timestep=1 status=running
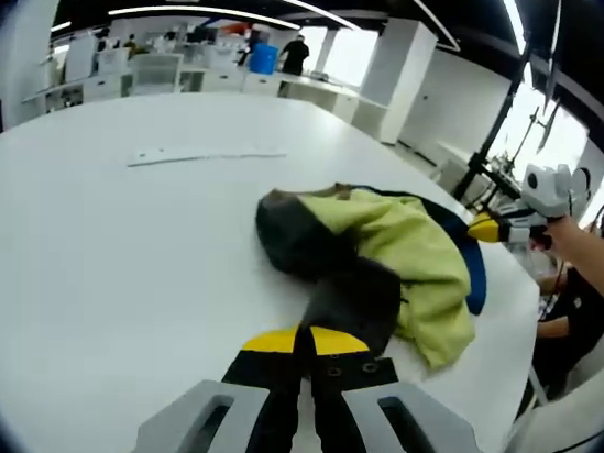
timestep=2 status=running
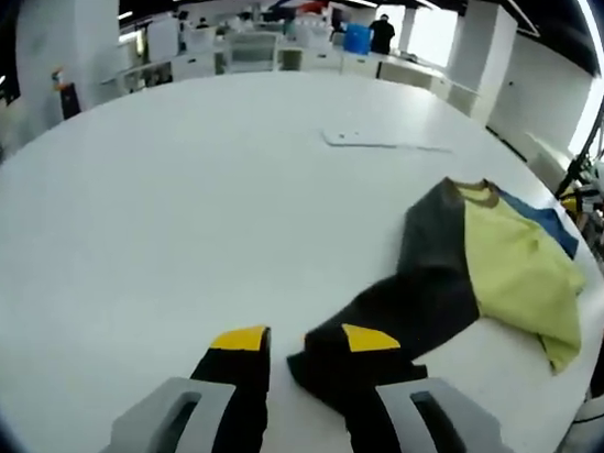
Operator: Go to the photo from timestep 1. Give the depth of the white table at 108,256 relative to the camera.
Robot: around 0.5 ft
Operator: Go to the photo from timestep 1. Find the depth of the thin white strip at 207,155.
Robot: around 1.2 ft
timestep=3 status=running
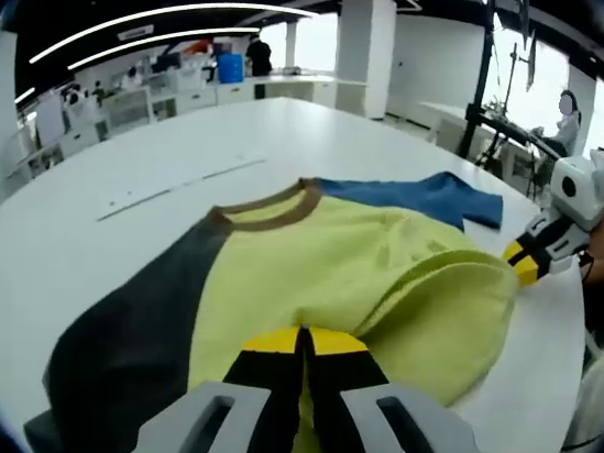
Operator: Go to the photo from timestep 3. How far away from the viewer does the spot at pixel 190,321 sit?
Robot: around 0.5 ft
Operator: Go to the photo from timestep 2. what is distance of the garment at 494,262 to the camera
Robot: around 0.7 ft
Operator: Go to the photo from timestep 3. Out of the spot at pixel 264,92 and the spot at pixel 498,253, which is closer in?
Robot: the spot at pixel 498,253
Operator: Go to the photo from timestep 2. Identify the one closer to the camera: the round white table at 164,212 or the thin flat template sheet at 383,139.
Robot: the round white table
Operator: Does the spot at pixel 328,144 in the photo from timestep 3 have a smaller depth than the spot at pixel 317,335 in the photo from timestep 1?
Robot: nope
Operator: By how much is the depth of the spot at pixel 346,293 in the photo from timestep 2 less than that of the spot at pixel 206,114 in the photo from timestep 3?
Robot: 1.6 ft
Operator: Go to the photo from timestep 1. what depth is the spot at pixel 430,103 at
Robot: around 12.3 ft
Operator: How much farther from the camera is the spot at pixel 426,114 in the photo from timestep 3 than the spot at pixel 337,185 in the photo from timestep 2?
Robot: 11.3 ft
